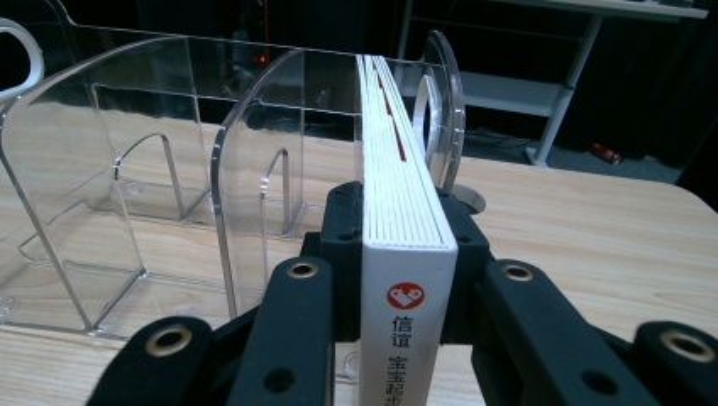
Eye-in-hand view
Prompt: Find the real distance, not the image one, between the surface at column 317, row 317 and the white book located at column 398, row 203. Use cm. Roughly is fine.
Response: 3 centimeters.

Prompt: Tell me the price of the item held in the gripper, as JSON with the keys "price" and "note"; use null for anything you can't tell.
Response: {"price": null, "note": "The price can't be told from the photo."}

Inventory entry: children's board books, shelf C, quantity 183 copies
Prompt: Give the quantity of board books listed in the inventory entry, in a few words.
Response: 183 copies

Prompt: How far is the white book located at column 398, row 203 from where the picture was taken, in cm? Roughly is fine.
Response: 8 centimeters.

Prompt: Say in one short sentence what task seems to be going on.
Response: A gripper seems to be putting a book into a clear rack or taking it out.

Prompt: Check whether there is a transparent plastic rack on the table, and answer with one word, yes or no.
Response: Yes

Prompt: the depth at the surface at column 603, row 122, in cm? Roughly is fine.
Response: 191 centimeters.

